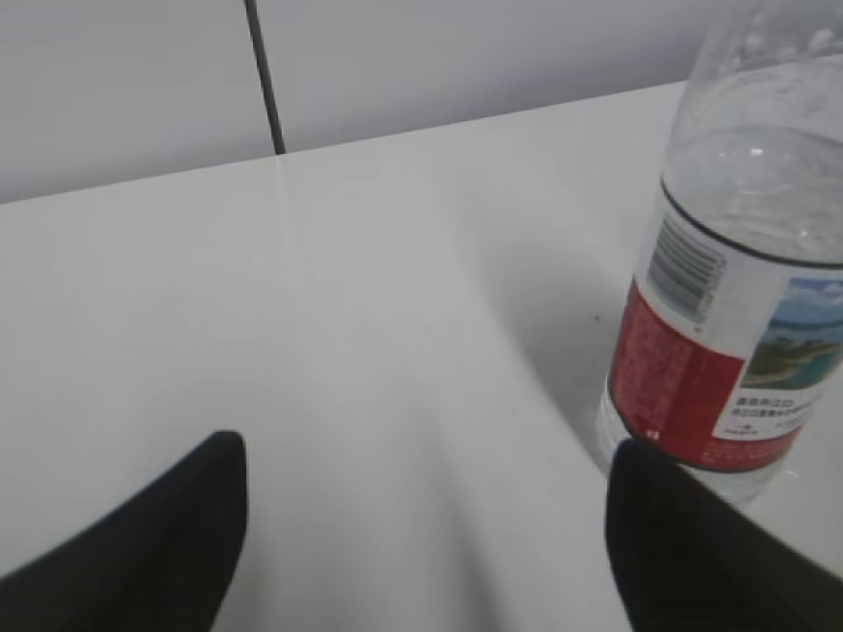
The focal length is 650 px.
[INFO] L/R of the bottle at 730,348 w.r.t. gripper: Right.
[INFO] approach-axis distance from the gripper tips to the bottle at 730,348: 5.5 centimetres.
